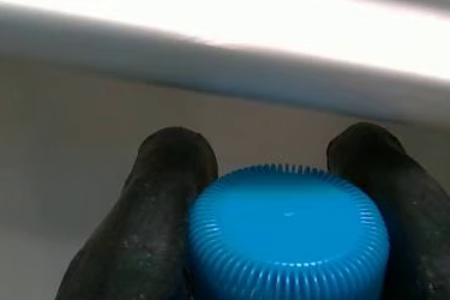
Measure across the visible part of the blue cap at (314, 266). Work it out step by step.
Actual size ≈ 2.6 cm
Edges: (190, 266), (385, 266)
Size in the image = 385 − 190 = 195 px
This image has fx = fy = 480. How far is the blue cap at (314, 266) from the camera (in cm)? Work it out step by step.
Depth = focal length × actual size ÷ size in the image = 480 × 2.6 ÷ 195 = 6.4 cm
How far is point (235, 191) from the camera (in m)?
0.07
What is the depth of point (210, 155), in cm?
8.9
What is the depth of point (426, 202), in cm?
6.7
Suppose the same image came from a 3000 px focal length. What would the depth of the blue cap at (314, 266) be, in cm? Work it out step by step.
Depth = focal length × actual size ÷ size in the image = 3000 × 2.6 ÷ 195 = 40.0 cm
